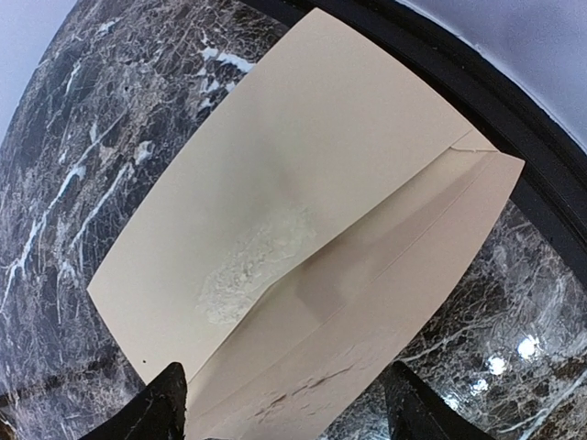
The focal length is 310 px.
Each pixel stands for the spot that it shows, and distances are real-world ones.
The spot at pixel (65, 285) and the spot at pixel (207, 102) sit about 0.171 m from each other.
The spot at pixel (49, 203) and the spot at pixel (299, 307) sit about 0.213 m from each other.
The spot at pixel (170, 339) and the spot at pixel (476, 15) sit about 0.238 m from each other.
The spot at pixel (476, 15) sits 0.117 m from the camera.
